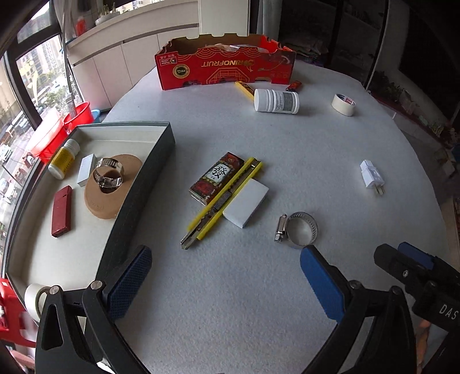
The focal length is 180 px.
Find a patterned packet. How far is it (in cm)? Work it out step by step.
Pixel: (217, 178)
Edge pixels: (208, 169), (225, 185)
Size in the image = √((225 - 208)² + (185 - 169)²) = 23 px
Real size ≈ 2.5 cm
Depth = focal length × real size / size in the image = 180 × 2.5 / 23 = 19.6 cm
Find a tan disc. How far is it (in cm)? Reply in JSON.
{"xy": [106, 198], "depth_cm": 15.8}
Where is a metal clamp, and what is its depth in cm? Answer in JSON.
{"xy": [108, 173], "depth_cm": 17.5}
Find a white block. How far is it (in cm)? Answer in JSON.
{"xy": [246, 203], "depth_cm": 16.8}
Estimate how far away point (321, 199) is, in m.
0.181
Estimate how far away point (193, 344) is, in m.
0.110
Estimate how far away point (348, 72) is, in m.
0.954
